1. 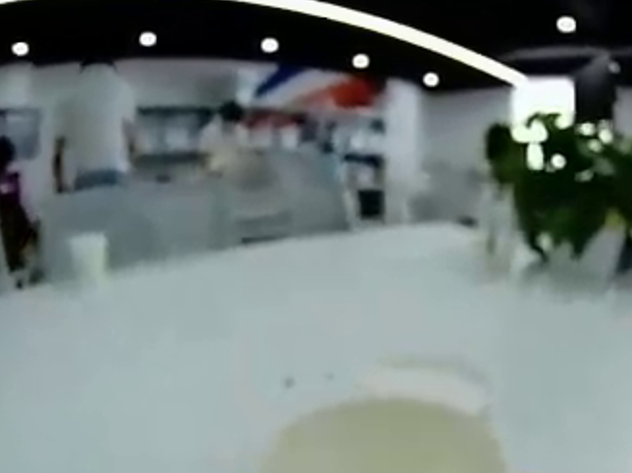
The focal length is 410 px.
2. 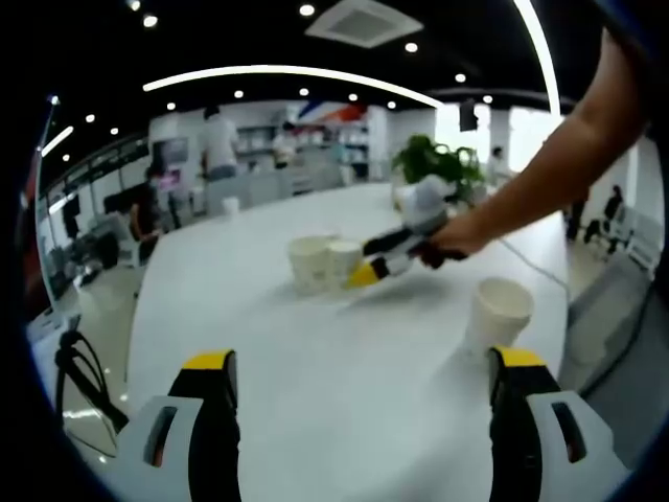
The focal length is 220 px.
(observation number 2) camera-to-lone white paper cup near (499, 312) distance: 0.17 m
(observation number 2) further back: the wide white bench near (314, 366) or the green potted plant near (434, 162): The green potted plant
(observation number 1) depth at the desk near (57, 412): 0.27 m
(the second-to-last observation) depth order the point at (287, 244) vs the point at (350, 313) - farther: The point at (287, 244)
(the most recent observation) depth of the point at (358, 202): 0.96 m
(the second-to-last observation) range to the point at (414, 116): 6.42 m
